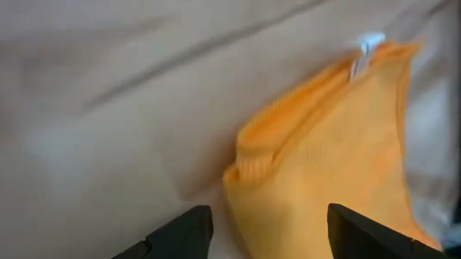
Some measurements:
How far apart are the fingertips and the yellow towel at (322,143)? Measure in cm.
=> 7.6 cm
